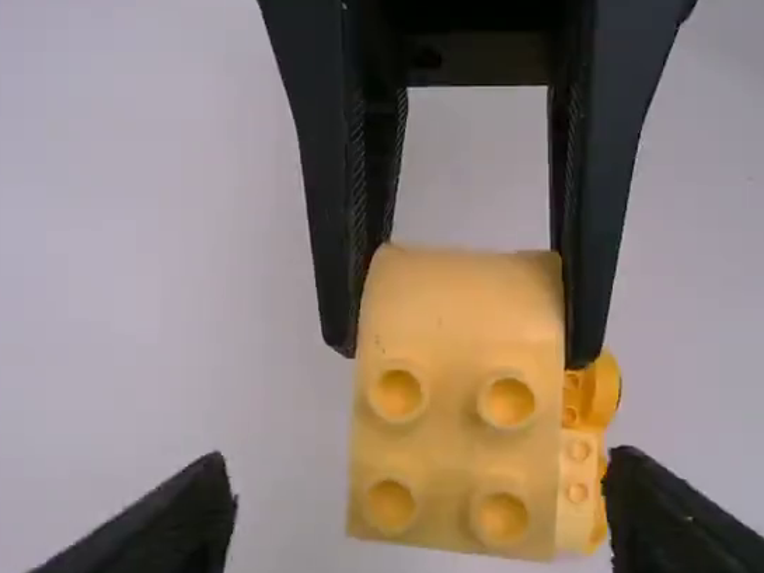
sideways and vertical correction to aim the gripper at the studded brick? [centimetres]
It needs 0.5 cm to the right and 1.5 cm up.
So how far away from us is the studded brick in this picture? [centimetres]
Looks like 8.0 cm.
